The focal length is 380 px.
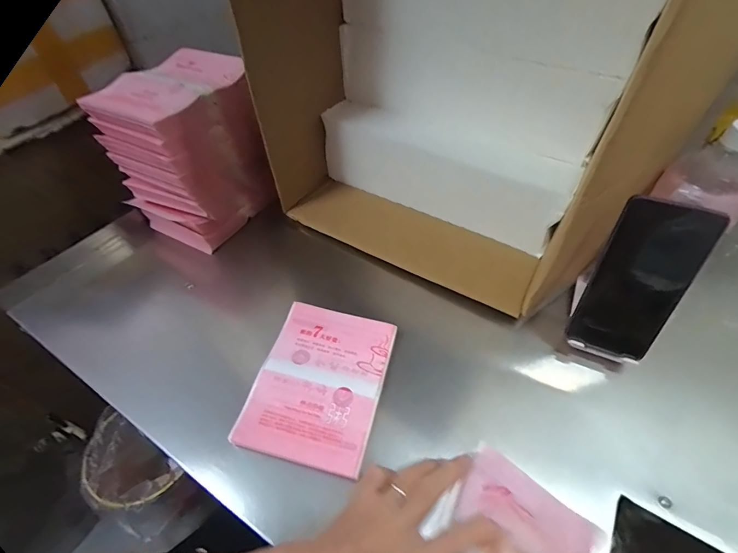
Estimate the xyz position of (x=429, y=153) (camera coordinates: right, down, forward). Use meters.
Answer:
(0.115, -0.232, 0.713)

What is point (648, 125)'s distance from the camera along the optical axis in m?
0.289

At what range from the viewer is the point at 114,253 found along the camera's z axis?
531 mm

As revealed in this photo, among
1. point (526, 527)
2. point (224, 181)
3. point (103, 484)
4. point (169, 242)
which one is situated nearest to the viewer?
point (526, 527)

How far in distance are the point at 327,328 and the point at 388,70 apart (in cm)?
39.6

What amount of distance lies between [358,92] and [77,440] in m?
1.009

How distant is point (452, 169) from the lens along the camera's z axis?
2.434 feet

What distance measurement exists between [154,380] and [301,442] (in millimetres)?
608

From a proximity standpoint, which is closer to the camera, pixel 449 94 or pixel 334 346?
pixel 334 346

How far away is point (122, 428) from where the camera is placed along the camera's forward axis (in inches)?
31.57

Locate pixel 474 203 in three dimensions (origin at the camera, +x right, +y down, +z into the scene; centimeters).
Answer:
(21.3, -14.9, 76.4)

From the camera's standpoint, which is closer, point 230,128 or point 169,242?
point 230,128

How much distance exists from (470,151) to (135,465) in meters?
0.947

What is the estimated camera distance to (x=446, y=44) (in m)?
0.566

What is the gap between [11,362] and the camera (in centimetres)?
69.9

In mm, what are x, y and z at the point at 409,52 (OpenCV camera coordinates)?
(60, -329, 555)

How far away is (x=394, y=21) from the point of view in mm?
509

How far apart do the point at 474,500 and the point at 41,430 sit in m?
0.972

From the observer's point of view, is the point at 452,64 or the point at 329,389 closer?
the point at 329,389

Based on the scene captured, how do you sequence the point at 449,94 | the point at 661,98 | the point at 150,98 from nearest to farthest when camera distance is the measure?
1. the point at 661,98
2. the point at 150,98
3. the point at 449,94

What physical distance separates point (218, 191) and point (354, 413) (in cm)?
33.6

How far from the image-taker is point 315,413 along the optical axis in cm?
36.9

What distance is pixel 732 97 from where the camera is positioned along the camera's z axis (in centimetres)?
42.8
